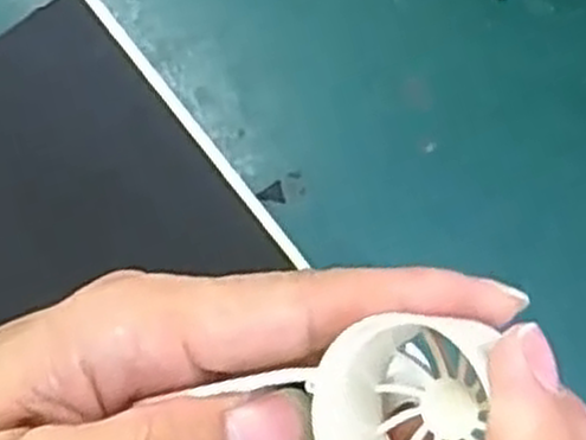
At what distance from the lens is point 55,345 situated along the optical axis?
0.206 meters

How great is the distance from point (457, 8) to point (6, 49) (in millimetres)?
183

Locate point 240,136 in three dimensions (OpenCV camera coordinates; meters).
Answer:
(-0.021, -0.033, 0.369)

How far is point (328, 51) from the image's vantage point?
1.225ft

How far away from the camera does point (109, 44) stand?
369 mm

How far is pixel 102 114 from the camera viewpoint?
0.361 meters

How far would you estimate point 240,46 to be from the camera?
1.231 feet

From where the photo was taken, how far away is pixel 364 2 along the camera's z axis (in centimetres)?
37.7

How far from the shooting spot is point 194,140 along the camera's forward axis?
1.180 ft

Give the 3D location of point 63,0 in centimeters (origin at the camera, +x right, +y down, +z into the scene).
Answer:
(-9.4, -9.0, 37.3)

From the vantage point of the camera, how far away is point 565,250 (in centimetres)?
36.0

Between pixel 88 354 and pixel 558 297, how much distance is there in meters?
0.209

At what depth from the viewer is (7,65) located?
0.366m

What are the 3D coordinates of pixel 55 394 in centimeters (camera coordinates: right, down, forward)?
(-5.1, 3.7, 20.3)
